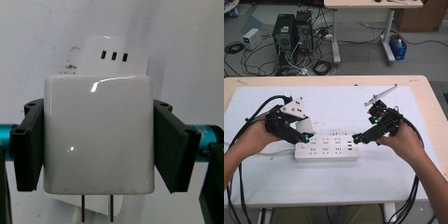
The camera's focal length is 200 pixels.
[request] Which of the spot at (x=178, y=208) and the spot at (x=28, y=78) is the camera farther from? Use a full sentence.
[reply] Checking the spot at (x=178, y=208) against the spot at (x=28, y=78), the farther from the camera turns out to be the spot at (x=28, y=78).
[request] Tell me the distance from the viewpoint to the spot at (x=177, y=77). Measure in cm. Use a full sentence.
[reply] The spot at (x=177, y=77) lies at roughly 28.8 centimeters from the camera.
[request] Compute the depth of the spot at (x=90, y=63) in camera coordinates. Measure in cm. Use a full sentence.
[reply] The camera's distance to the spot at (x=90, y=63) comes out to 26.5 centimeters.
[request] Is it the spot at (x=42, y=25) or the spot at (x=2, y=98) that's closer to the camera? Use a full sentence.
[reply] Between the spot at (x=2, y=98) and the spot at (x=42, y=25), the nearer to the camera turns out to be the spot at (x=2, y=98).
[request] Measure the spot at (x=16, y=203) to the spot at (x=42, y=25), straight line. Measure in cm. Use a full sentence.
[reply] From the spot at (x=16, y=203) to the spot at (x=42, y=25) it is 27.4 centimeters.
